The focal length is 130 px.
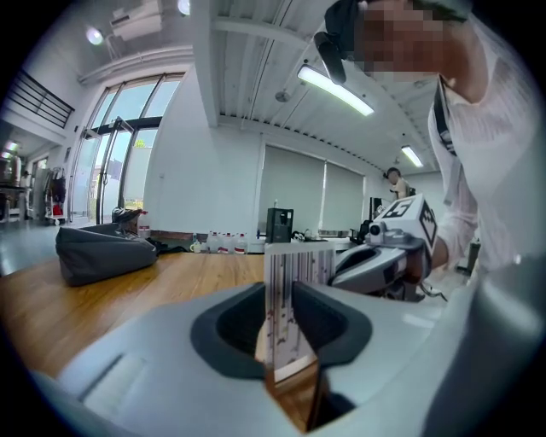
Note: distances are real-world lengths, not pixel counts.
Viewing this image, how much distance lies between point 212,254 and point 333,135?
3406mm

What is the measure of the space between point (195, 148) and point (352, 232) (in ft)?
15.111

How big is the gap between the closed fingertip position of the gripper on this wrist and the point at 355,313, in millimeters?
67

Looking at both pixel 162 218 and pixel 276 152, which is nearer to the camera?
pixel 162 218

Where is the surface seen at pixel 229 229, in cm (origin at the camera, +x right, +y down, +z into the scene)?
(-95.5, 22.3, 255.8)

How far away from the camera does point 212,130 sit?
2.244m

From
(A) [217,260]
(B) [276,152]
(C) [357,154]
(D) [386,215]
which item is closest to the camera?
(D) [386,215]

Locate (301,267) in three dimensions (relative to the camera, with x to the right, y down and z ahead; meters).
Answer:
(0.022, 0.042, 0.106)

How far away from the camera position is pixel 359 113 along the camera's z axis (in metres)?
1.683

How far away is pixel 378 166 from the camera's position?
11.889 feet

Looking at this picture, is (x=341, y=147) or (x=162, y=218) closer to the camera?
(x=162, y=218)

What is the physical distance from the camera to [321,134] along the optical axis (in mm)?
2646

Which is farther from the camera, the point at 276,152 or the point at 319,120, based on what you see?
the point at 276,152

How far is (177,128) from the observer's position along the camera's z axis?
2.010 metres

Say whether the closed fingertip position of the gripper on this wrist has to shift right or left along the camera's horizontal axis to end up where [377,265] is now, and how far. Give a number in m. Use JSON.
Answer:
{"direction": "right", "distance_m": 0.109}

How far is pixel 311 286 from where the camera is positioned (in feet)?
0.315

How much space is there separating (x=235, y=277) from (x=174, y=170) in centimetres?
283.6

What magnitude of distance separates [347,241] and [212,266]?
3869mm

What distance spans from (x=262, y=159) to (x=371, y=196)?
3.752 m

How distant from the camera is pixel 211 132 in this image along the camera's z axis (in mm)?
2248

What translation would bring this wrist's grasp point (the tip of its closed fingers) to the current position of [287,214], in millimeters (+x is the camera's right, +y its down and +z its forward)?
(216, -120, 2190)

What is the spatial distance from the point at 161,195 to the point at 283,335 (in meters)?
3.087

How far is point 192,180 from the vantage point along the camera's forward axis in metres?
2.256

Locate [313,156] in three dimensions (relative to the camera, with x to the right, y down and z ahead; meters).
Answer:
(0.977, -1.591, 3.057)

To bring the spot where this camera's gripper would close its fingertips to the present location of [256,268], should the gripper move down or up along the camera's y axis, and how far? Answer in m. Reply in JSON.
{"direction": "down", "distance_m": 0.131}

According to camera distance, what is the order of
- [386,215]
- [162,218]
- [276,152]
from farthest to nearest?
[276,152] > [162,218] > [386,215]

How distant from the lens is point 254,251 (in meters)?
2.690
